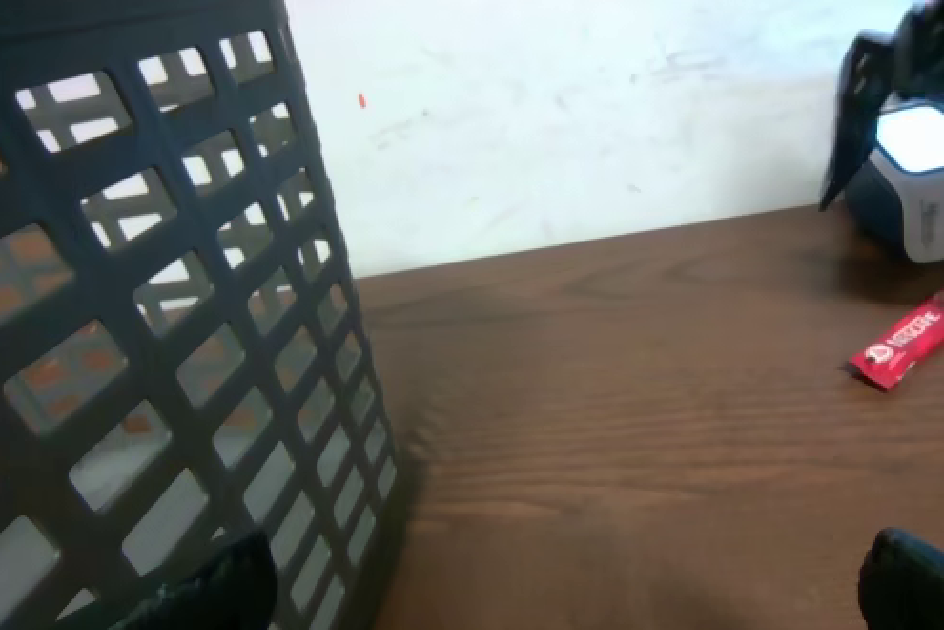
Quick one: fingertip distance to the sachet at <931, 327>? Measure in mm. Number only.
365

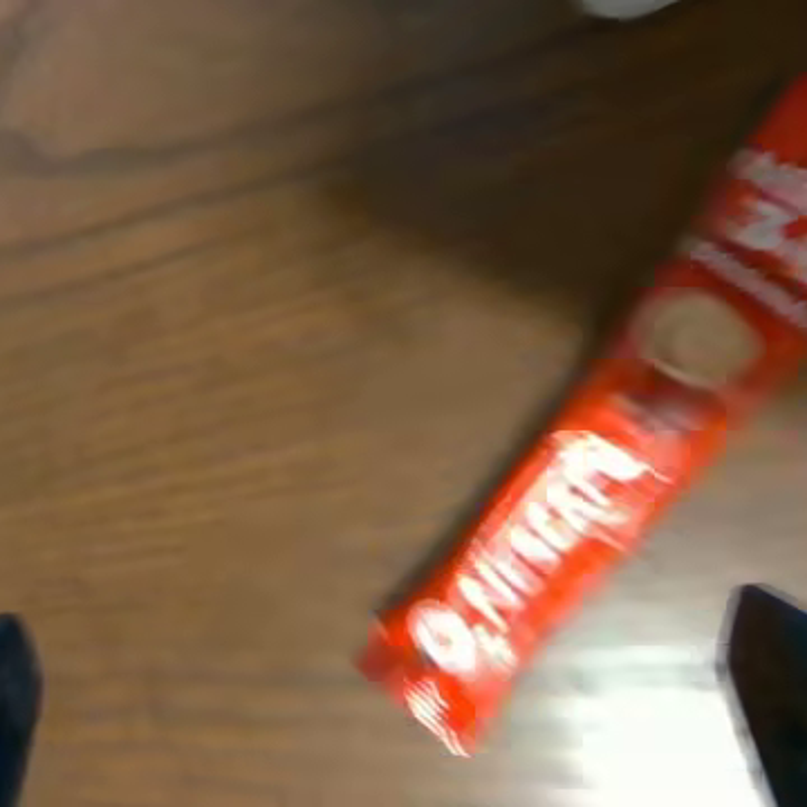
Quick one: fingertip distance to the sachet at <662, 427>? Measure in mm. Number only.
88

